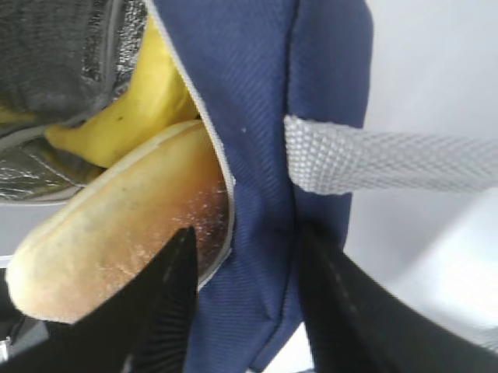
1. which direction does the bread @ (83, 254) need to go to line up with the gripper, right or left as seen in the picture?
right
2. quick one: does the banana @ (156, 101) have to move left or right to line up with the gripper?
right
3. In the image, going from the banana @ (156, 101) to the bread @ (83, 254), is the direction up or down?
down
